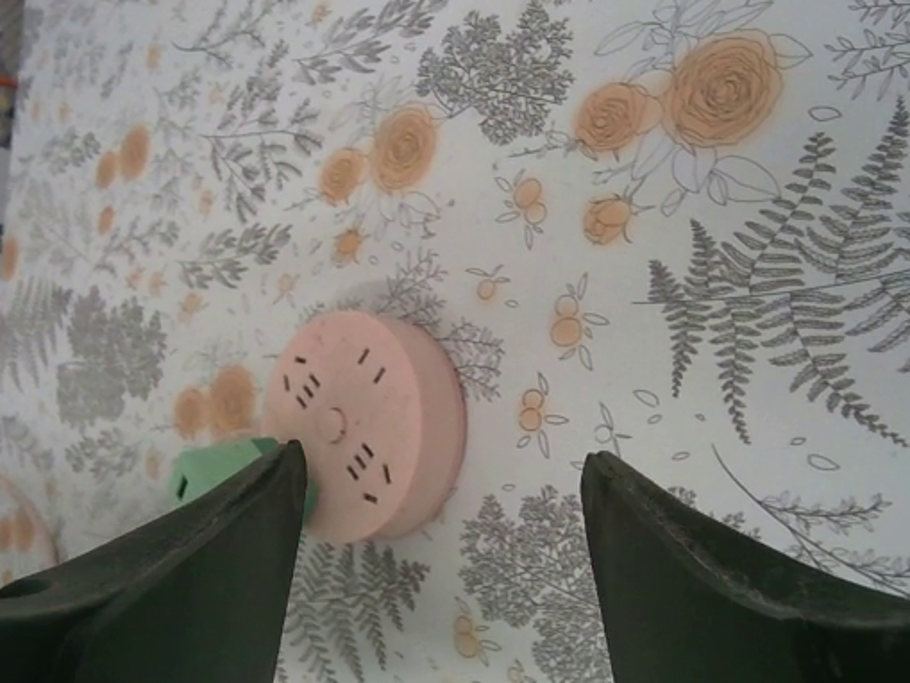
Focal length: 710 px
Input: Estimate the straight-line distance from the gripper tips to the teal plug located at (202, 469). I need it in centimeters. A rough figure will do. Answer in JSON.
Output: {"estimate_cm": 16}
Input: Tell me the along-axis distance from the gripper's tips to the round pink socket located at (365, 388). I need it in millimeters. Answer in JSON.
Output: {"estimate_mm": 103}
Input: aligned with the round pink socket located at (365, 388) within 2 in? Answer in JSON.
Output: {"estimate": false}
